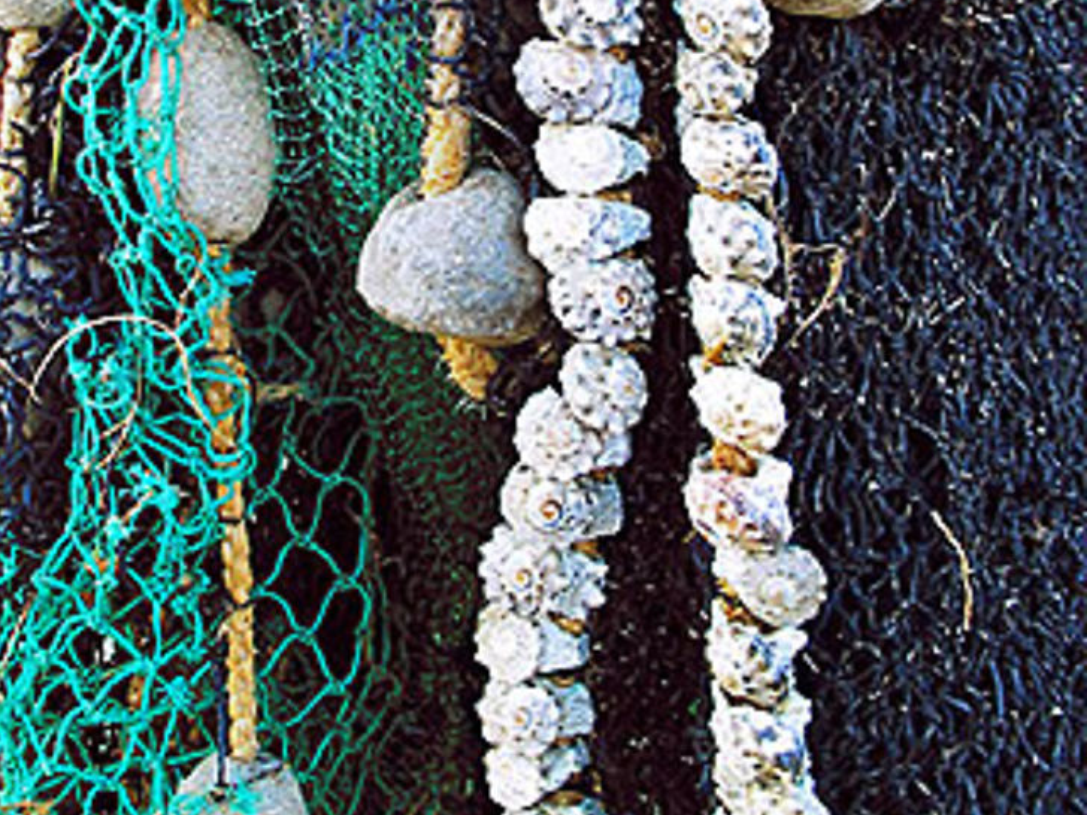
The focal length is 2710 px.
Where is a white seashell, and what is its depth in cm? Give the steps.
Position in the image: (541, 576)
Edges: (481, 559), (603, 594)
Size in the image = √((603 − 481)² + (594 − 559)²) = 127 px
True size ≈ 4.9 cm
Depth = focal length × true size ÷ size in the image = 2710 × 4.9 ÷ 127 = 104.6 cm
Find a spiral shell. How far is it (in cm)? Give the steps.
Position in the image: (583, 230)
Edges: (523, 233), (650, 226)
Size in the image = √((650 − 523)² + (233 − 226)²) = 127 px
True size ≈ 4.7 cm
Depth = focal length × true size ÷ size in the image = 2710 × 4.7 ÷ 127 = 100.3 cm
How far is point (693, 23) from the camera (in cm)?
101.6
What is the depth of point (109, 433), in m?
1.063
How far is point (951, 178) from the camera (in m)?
1.083
